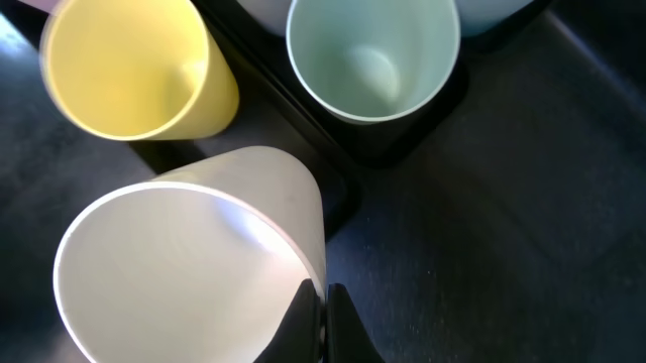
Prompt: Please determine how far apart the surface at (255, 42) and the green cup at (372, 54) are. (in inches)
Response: About 3 in.

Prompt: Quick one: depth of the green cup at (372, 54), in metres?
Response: About 0.22 m.

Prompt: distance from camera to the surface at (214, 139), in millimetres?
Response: About 225 mm.

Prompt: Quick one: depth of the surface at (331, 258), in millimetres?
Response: About 221 mm.

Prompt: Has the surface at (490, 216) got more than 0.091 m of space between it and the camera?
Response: Yep.

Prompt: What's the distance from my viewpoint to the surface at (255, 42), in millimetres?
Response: About 224 mm.

